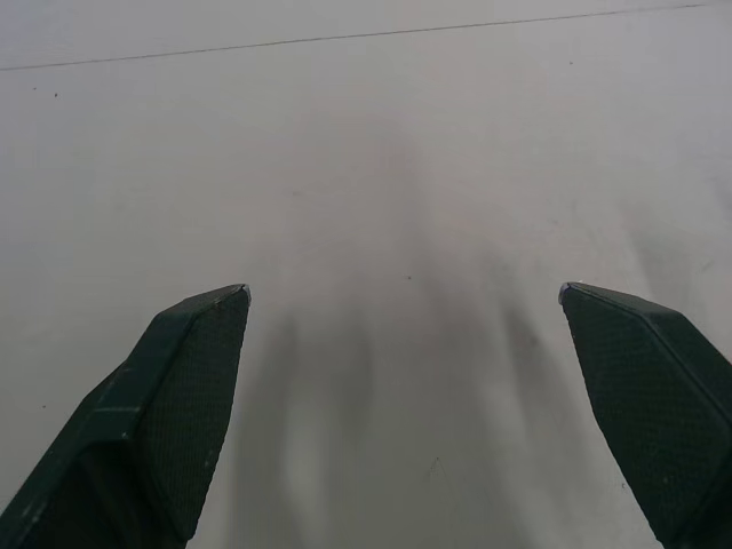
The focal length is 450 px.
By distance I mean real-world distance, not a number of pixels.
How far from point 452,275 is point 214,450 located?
3.90 inches

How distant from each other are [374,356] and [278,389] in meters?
0.03

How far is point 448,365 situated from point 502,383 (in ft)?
0.05

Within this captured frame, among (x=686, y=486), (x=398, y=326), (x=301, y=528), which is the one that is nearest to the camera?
(x=686, y=486)

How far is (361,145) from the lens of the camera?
0.619 ft

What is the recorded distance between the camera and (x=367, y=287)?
15.2 centimetres

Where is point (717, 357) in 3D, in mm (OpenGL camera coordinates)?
(51, -12, -65)

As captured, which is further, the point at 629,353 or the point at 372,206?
the point at 372,206

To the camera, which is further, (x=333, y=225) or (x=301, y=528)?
(x=333, y=225)

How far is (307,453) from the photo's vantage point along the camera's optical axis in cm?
12.4

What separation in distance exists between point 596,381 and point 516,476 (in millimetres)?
45

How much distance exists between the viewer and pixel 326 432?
5.00 inches

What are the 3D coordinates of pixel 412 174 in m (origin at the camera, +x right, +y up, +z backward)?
(0.018, 0.040, -0.179)

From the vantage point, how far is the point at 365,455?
0.12 meters

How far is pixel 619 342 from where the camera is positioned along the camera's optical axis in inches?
3.06

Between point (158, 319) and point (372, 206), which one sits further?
point (372, 206)

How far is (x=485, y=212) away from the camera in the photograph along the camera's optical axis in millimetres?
168

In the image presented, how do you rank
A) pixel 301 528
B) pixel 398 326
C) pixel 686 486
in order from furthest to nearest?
1. pixel 398 326
2. pixel 301 528
3. pixel 686 486

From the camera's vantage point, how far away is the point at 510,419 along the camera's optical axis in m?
0.13

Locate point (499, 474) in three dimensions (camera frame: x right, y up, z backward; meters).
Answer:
(0.036, -0.053, -0.119)

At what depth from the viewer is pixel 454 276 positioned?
0.15 meters

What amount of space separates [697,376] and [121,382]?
0.261ft

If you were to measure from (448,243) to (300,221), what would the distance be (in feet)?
0.18
